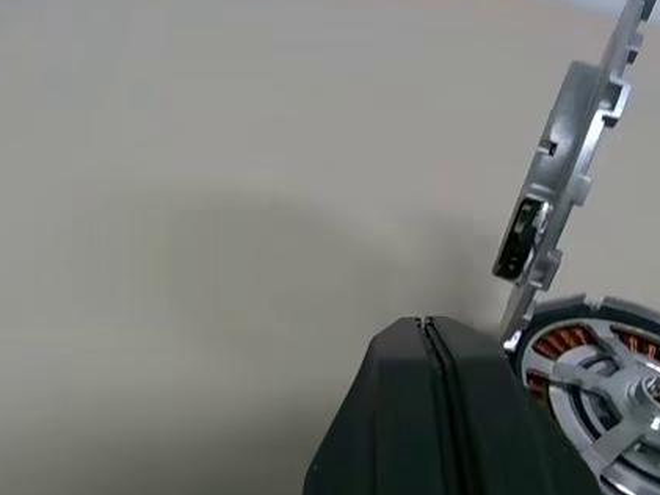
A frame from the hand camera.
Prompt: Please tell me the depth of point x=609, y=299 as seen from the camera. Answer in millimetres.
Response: Close to 185 mm.

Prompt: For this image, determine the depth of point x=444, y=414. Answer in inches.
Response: 2.6 in or so.

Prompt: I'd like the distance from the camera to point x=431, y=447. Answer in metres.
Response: Looks like 0.062 m.

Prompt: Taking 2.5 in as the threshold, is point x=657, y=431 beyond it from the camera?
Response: Yes

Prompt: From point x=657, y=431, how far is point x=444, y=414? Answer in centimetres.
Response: My estimate is 10.9 cm.

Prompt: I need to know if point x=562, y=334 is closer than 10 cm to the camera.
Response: No

